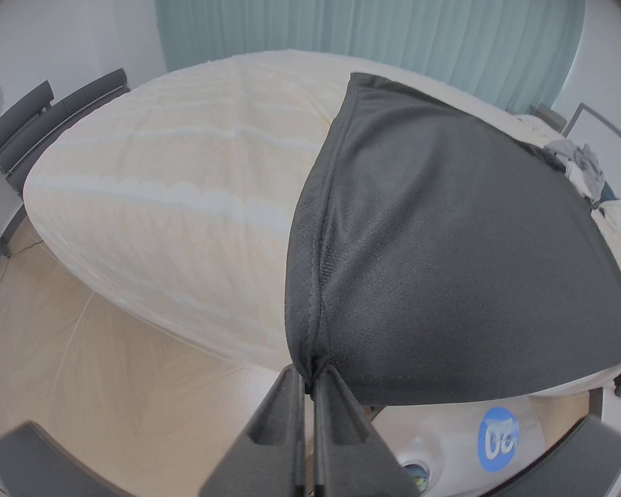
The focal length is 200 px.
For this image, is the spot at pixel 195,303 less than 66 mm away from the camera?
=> no
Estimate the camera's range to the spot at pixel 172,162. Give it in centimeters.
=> Close to 12.5 cm.
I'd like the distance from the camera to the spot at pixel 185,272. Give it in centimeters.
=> The camera is 10.7 cm from the spot at pixel 185,272.
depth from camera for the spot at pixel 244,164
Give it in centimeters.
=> It's roughly 12.2 cm from the lens.
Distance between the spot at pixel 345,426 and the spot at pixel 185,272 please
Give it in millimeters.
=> Just about 112 mm.
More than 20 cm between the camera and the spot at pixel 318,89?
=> yes
